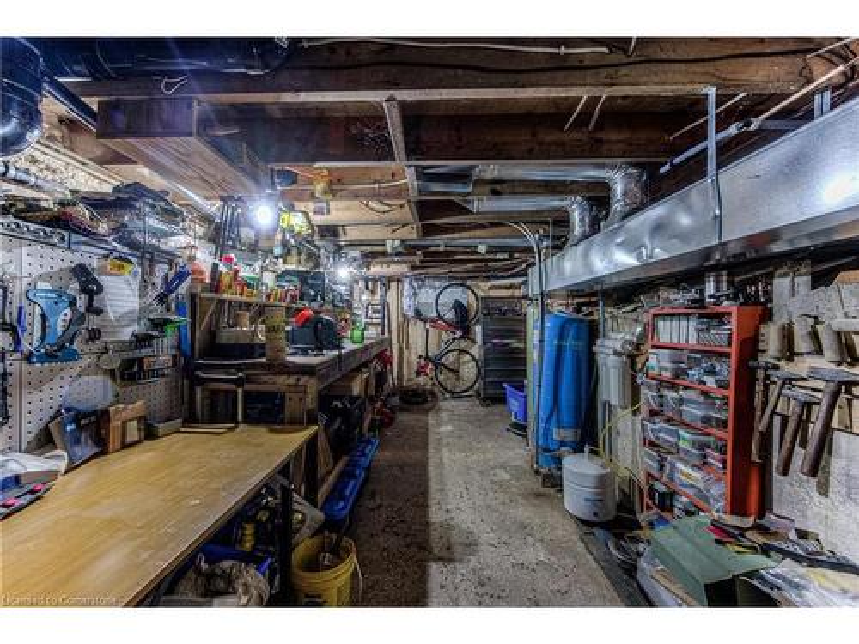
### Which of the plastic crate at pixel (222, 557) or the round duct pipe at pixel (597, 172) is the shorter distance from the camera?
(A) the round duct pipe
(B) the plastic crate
B

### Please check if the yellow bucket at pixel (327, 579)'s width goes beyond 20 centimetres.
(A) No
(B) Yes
B

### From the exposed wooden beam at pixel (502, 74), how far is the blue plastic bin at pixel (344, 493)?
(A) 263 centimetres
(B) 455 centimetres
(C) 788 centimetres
A

